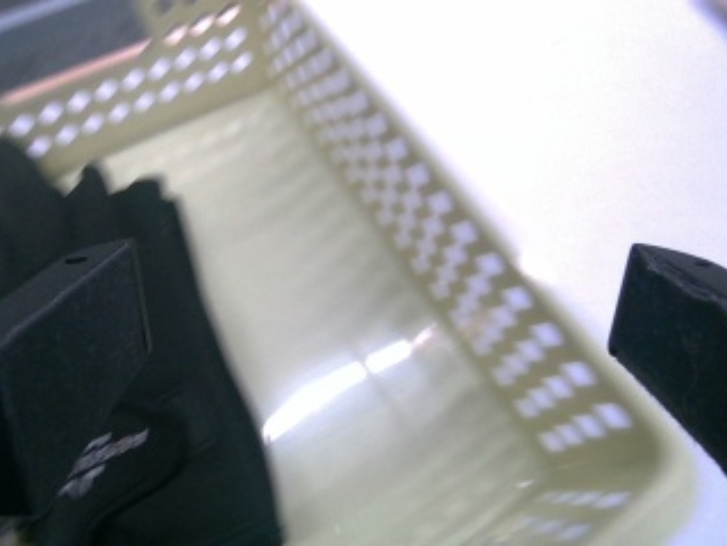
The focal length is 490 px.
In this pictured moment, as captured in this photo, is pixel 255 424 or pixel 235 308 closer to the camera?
pixel 255 424

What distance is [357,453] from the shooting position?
20.5 cm

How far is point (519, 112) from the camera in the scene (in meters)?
0.30

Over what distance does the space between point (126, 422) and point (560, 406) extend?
16.5cm

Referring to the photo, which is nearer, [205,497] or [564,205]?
[205,497]

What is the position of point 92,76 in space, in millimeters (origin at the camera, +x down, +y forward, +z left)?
(-102, 250, 141)

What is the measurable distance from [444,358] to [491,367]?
0.084ft

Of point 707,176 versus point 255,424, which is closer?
point 255,424

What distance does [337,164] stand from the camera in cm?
25.9

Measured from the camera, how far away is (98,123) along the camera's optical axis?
0.866 ft

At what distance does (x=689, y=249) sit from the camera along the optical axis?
0.853ft

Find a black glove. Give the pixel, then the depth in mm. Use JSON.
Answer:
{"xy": [173, 453], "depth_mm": 187}

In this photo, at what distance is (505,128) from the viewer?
0.968 feet

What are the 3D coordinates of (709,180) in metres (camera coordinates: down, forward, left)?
(-0.052, 0.280, -0.194)

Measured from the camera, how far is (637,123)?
0.30 metres

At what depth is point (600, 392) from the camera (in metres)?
0.16

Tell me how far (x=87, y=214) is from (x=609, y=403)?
0.23 meters

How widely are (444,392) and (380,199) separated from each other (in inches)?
3.64
